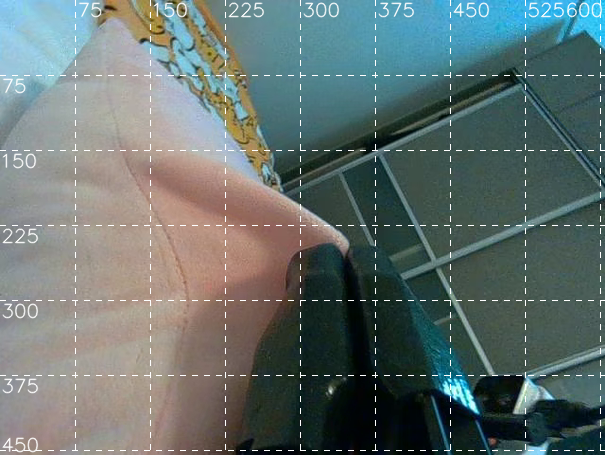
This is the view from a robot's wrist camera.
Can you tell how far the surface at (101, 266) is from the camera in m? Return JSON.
{"result_m": 0.101}

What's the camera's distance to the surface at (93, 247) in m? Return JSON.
{"result_m": 0.106}

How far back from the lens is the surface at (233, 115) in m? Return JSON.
{"result_m": 0.941}

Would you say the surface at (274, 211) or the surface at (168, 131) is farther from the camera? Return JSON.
{"result": "surface at (168, 131)"}

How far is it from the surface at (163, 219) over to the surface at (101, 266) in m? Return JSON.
{"result_m": 0.021}

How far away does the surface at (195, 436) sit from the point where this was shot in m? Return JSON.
{"result_m": 0.072}

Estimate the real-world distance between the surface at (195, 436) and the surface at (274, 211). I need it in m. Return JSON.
{"result_m": 0.058}

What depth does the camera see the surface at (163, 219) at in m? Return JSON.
{"result_m": 0.113}

